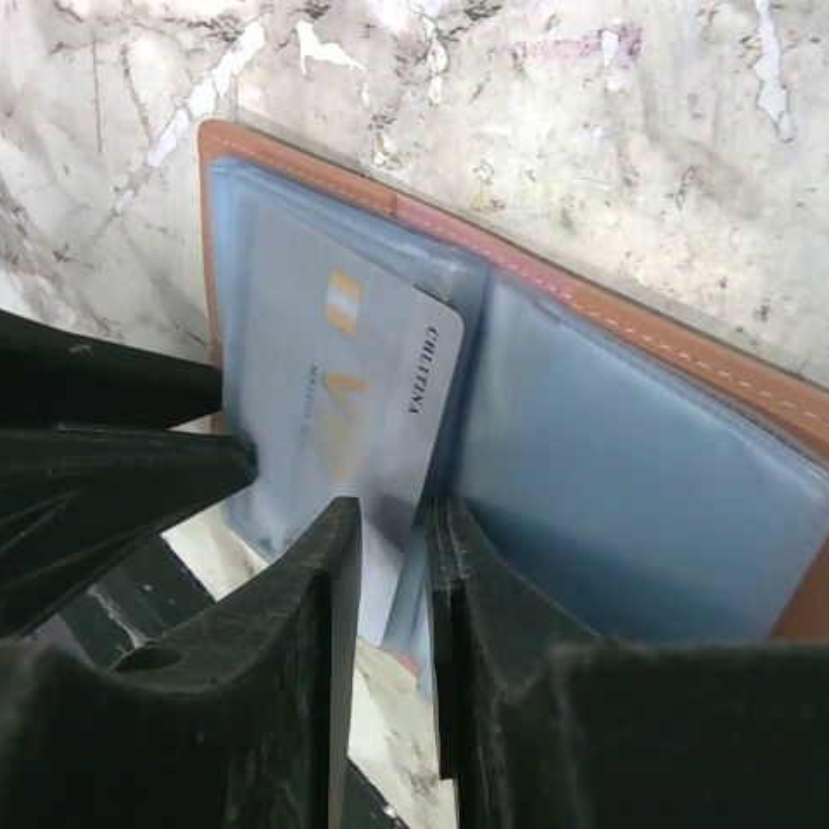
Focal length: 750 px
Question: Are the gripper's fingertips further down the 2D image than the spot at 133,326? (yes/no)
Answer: yes

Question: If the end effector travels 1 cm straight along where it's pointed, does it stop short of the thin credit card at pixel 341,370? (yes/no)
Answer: yes

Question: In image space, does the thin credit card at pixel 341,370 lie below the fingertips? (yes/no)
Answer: no

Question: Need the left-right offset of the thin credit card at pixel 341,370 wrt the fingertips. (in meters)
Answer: 0.01 to the left

